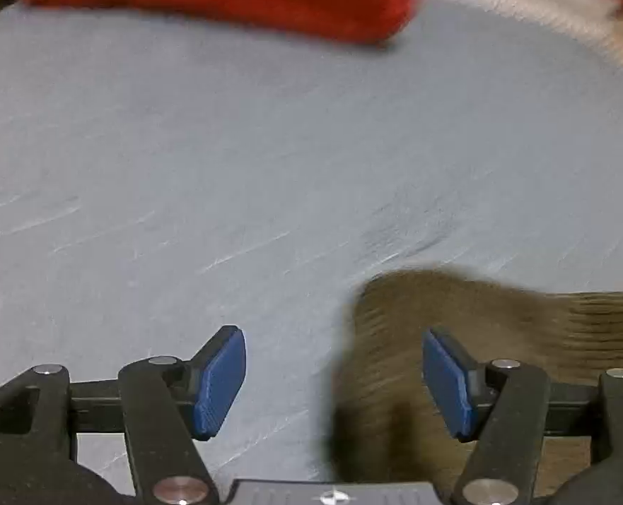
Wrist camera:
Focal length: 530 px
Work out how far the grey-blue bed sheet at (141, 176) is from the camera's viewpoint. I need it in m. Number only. 0.431
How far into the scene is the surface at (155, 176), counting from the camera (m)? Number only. 0.434
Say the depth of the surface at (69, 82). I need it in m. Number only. 0.522
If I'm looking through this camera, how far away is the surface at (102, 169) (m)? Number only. 0.424
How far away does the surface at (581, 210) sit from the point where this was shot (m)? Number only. 0.565
